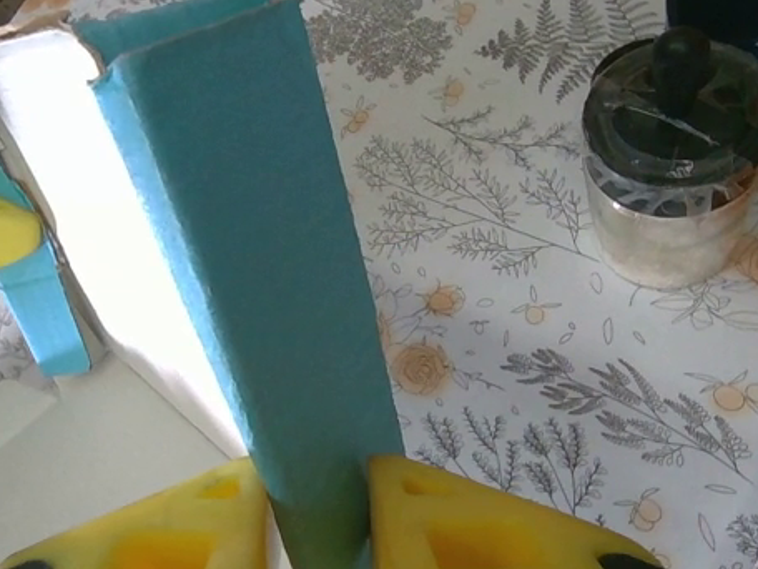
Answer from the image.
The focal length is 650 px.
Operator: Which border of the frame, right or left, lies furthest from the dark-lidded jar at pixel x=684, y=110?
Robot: Left
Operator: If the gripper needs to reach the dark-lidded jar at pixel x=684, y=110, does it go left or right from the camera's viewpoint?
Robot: Right
